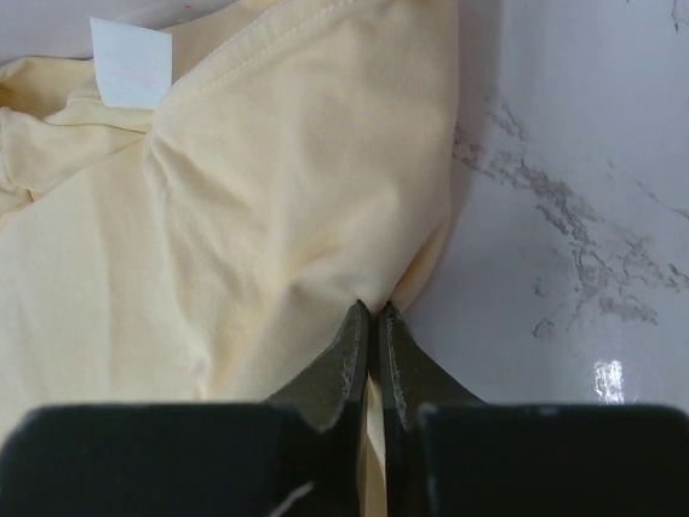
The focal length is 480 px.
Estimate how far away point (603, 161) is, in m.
0.13
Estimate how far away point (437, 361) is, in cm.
15.1
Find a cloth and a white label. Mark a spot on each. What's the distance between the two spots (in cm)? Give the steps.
Cloth: at (191, 243), depth ≈ 16.2 cm
White label: at (132, 56), depth ≈ 15.1 cm
Offset across the image ≈ 6.2 cm
Depth offset = 16.2 − 15.1 = 1.1 cm
Distance = √(offset across the image² + depth offset²) = √(6.2² + 1.1²) = 6.3 cm
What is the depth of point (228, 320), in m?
0.16
